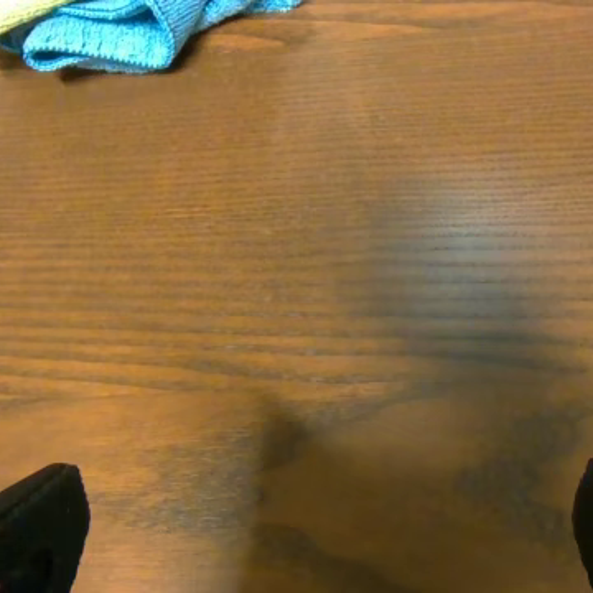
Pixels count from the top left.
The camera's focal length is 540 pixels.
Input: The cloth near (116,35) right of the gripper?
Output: No
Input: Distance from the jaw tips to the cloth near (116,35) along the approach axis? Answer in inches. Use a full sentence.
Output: Ignoring sideways offset, the cloth near (116,35) is ahead of the fingertips along the approach axis by 8.4 in.
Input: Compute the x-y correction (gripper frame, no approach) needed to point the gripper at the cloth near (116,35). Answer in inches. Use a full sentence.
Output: Move the gripper 3.8 in to the left and 2.9 in up.
